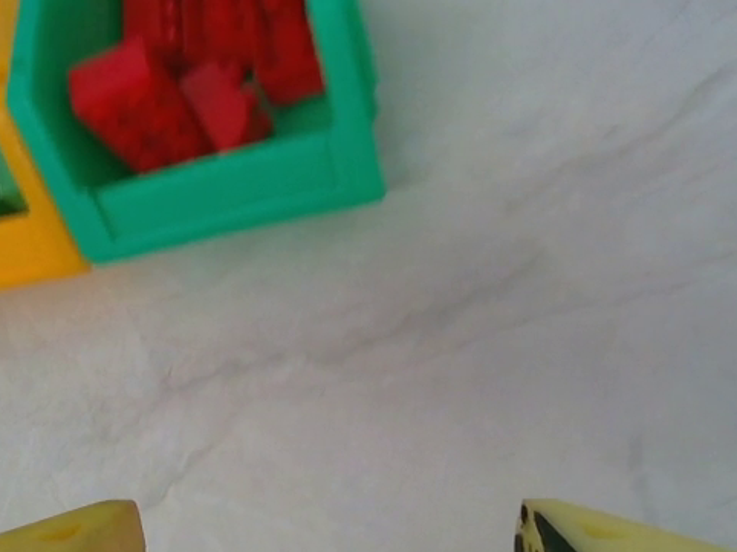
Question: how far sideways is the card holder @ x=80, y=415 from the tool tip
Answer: I don't see the card holder anywhere in the frame.

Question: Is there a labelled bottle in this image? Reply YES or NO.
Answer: NO

